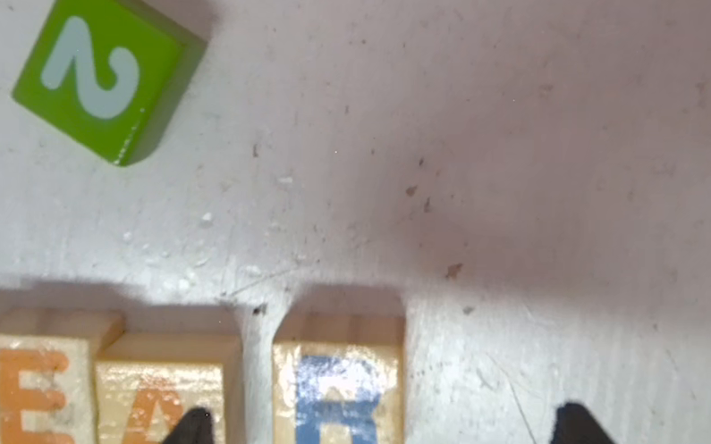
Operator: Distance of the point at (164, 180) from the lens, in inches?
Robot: About 6.0 in.
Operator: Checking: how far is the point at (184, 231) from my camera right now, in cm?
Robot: Approximately 15.4 cm.
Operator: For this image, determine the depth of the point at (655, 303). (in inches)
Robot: 5.6 in or so.
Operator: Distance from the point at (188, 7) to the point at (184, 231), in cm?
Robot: Somewhere around 5.1 cm.
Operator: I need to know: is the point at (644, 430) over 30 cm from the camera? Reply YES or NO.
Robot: NO.
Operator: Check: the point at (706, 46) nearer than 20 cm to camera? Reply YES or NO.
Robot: YES.
